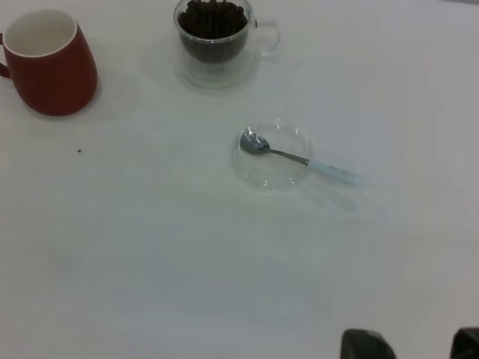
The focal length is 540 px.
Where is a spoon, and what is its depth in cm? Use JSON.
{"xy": [253, 143], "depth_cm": 58.9}
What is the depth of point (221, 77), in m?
0.643
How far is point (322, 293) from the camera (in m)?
0.500
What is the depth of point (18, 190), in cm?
57.1
